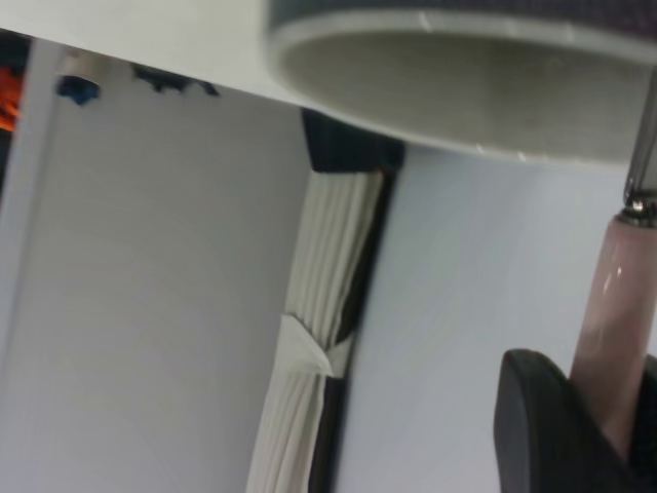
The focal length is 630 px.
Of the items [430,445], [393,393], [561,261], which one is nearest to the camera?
[561,261]

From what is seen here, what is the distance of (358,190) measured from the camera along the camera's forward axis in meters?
1.214

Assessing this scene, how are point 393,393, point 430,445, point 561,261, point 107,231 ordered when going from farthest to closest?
1. point 107,231
2. point 393,393
3. point 430,445
4. point 561,261

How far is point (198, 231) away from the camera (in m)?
1.464

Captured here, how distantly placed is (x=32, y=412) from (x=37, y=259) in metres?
0.338

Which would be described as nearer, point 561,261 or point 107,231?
point 561,261

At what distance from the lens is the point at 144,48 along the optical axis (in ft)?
1.777

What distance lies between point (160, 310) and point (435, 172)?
2.507ft

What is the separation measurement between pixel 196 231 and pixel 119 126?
0.941 ft

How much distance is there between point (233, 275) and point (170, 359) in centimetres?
24.0

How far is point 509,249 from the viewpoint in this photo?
0.745 m

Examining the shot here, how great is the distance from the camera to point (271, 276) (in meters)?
1.505

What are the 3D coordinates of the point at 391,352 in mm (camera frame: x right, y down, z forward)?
(93, 163, 1035)

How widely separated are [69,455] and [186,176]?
67.9cm

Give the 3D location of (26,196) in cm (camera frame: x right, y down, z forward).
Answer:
(-67.5, -12.5, 138.8)

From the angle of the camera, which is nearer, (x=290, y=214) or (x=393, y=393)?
(x=393, y=393)

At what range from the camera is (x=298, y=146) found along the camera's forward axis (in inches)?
59.34

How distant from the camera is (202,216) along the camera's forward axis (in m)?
1.465

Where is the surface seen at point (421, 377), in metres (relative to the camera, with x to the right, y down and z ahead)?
(0.124, 0.179, 0.909)

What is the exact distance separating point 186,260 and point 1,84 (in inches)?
85.16

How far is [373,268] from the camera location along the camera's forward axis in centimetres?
119.7

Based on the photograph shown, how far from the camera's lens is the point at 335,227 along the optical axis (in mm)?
1261
